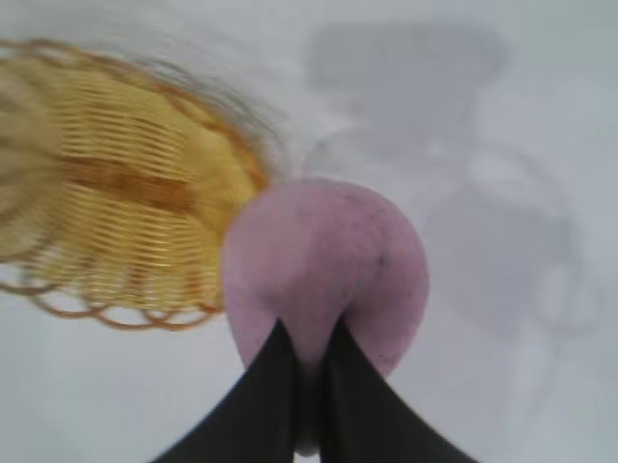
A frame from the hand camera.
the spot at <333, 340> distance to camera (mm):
104
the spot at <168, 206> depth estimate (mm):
244
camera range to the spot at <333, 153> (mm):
235
